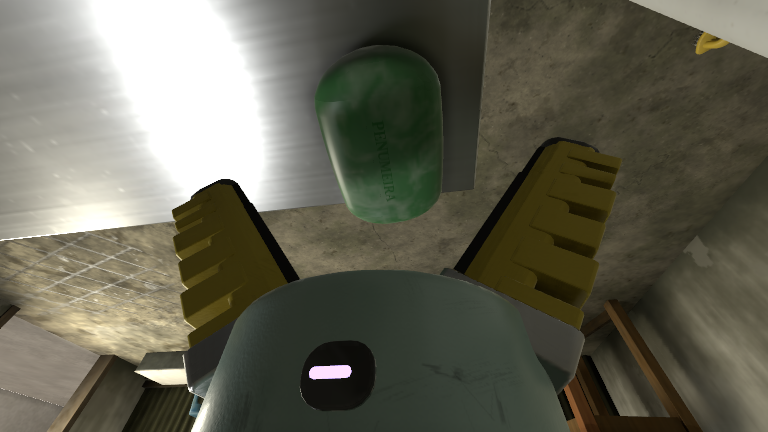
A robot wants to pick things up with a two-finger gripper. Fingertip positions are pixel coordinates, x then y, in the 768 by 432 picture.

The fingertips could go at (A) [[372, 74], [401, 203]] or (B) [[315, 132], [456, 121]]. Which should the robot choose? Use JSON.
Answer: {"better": "B", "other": "finger_hits_object"}

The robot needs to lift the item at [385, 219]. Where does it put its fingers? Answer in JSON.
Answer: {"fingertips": [[313, 144], [462, 126]]}

